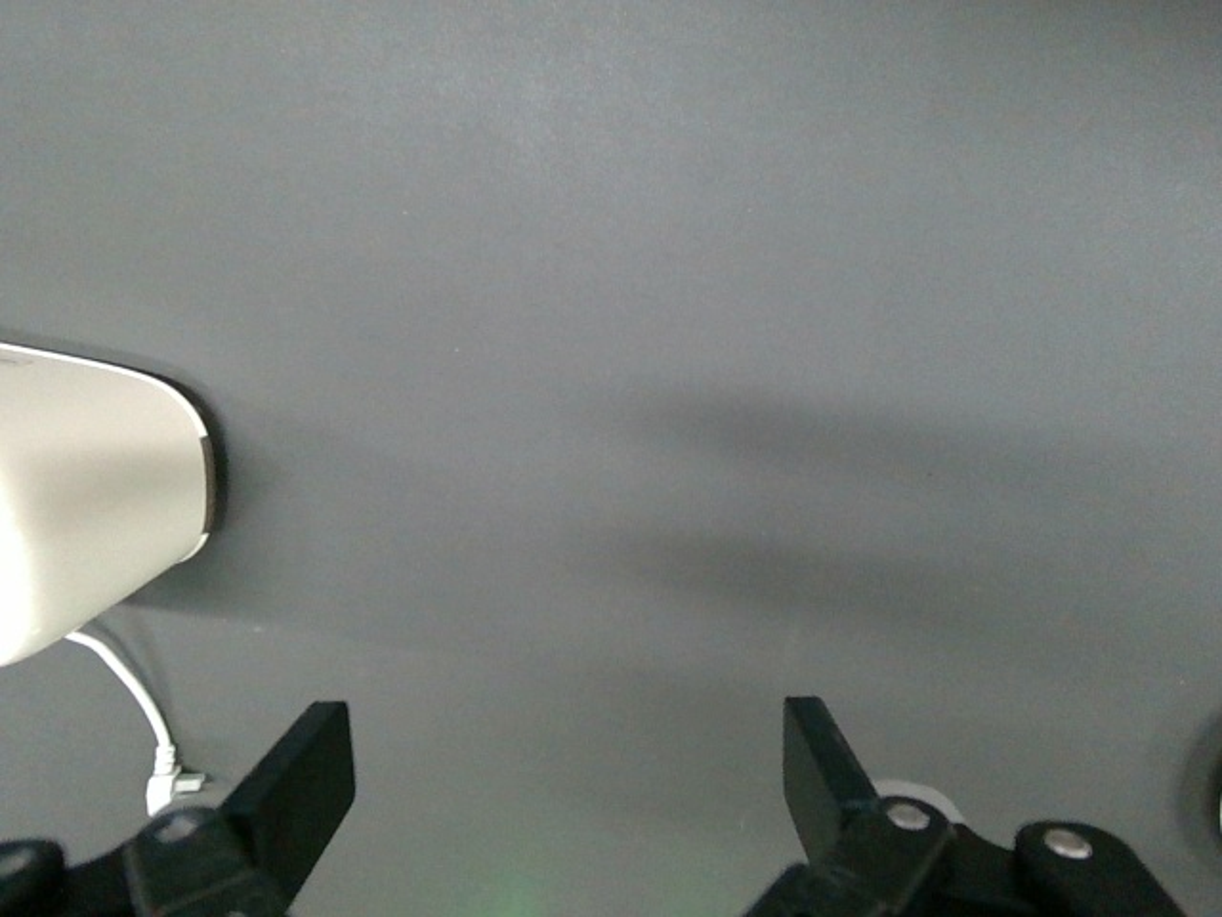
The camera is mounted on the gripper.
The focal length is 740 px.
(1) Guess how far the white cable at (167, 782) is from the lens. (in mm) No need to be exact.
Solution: 574 mm
